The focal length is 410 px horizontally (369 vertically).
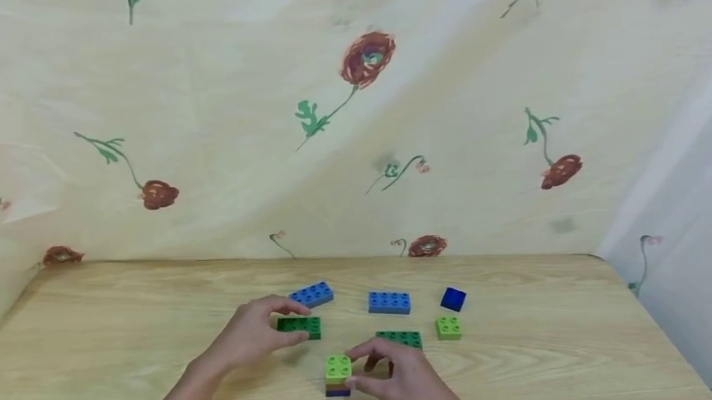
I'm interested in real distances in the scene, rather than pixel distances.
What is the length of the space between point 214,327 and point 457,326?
361 millimetres

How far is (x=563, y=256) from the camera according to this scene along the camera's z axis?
2.474 ft

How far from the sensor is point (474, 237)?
0.719 metres

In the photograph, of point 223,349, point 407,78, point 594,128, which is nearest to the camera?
point 223,349

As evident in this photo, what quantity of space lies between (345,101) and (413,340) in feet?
1.218

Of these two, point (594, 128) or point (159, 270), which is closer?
point (594, 128)

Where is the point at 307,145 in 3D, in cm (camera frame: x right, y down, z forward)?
(-6.7, -8.2, 56.9)

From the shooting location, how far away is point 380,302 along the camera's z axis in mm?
623

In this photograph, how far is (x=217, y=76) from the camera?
19.63 inches

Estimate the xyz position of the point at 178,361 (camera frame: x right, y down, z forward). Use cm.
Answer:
(-24.6, 24.9, 54.0)

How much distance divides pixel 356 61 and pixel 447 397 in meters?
0.440

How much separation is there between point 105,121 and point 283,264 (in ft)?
1.193

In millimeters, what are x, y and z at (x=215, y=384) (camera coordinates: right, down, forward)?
(-154, 226, 429)

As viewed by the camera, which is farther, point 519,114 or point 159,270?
point 159,270

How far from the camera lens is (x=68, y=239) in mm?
660

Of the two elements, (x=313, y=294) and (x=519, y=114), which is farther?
(x=313, y=294)

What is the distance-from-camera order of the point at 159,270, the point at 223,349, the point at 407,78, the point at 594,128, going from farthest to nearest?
the point at 159,270, the point at 594,128, the point at 407,78, the point at 223,349

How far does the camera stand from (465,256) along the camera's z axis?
749 mm

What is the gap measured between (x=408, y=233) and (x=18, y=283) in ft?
2.089

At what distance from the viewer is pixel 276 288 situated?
65.9cm

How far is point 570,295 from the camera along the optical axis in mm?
645

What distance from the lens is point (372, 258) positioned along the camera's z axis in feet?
2.435

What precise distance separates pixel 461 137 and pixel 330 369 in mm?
387
